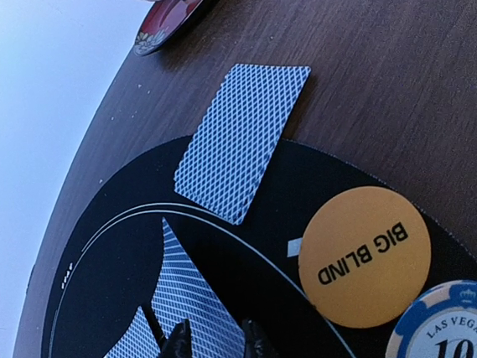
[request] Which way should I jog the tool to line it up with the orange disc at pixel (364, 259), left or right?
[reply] right
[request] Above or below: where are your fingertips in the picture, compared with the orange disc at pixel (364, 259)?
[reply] below
